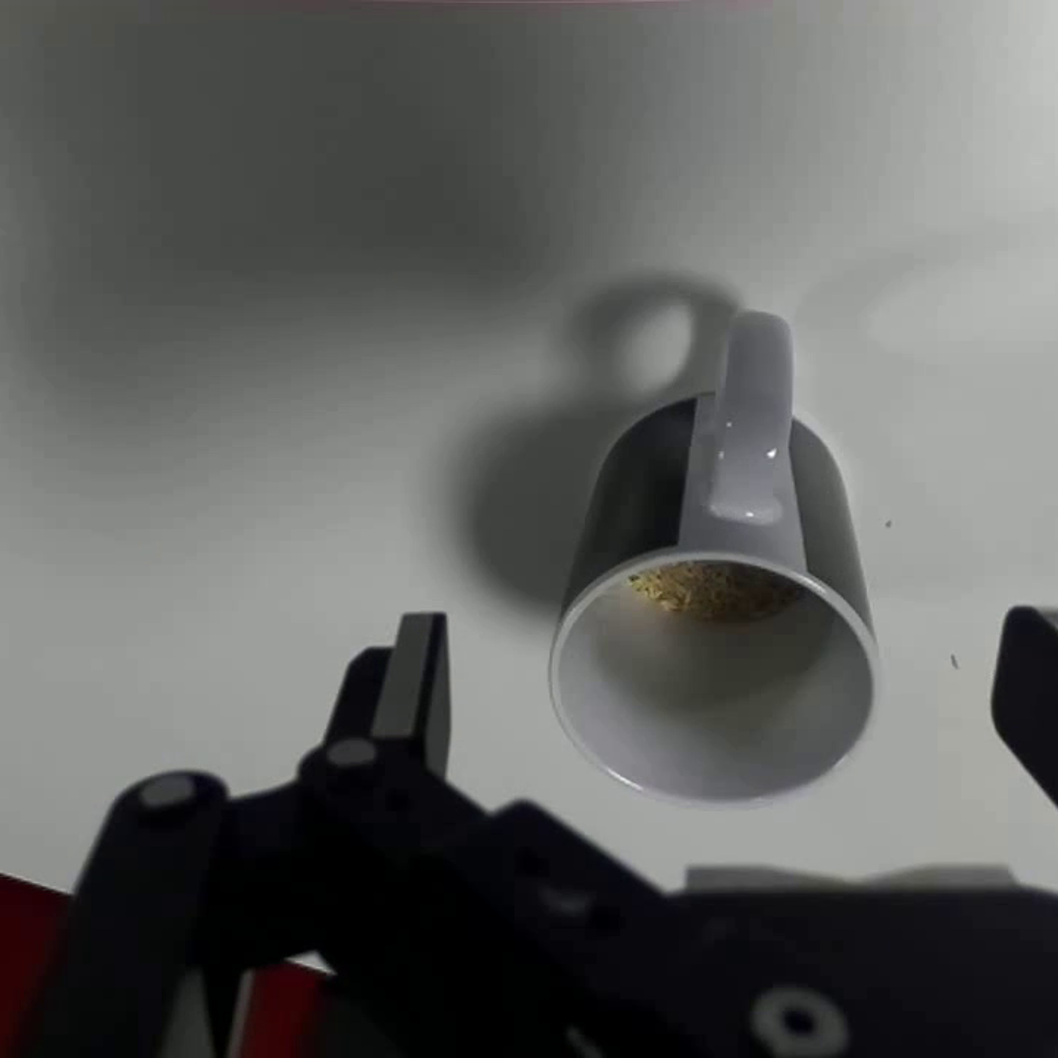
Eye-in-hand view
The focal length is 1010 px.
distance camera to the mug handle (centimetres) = 25.3
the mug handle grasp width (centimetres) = 1.9
